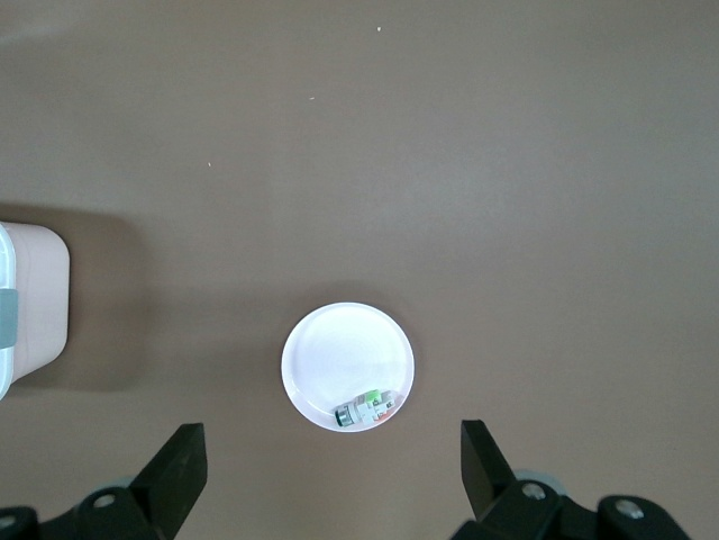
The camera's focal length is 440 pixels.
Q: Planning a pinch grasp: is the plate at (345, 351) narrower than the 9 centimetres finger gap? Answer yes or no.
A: No
